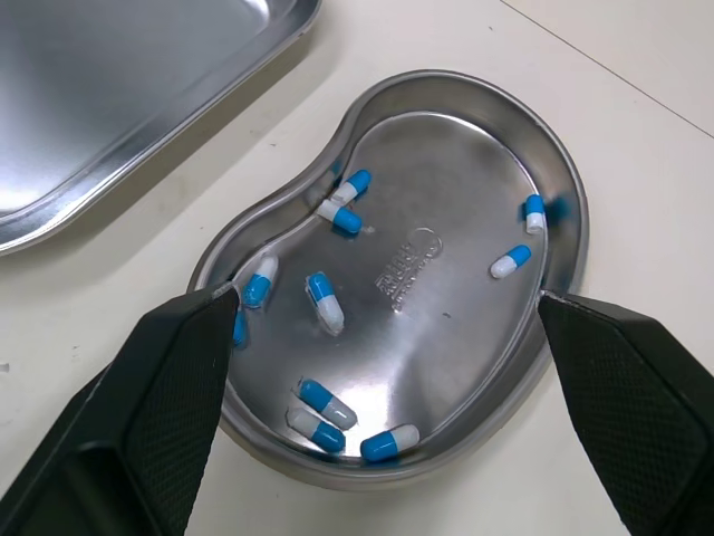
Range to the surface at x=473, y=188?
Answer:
approx. 19.7 cm
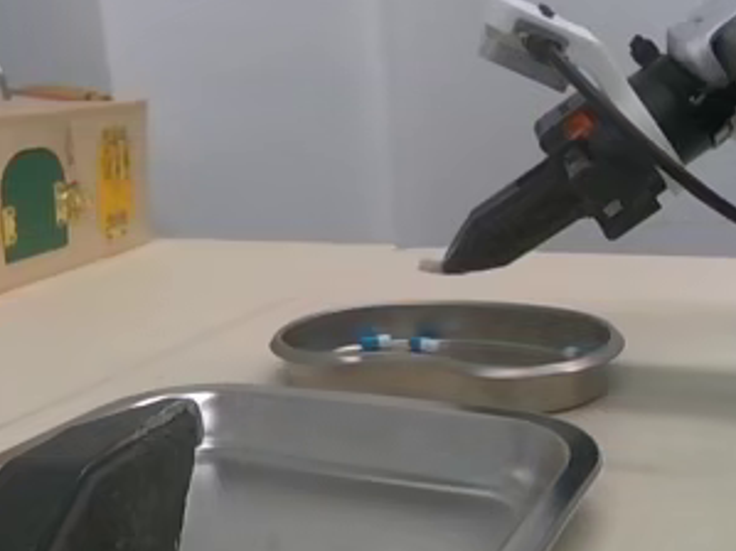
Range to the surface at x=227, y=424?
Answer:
approx. 43.0 cm
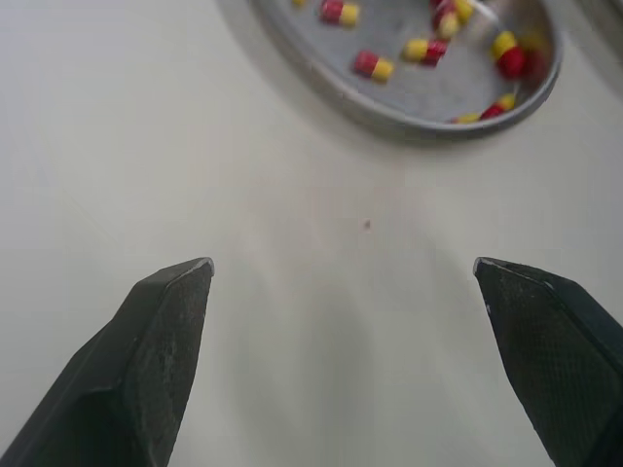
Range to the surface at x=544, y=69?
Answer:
approx. 18.7 cm
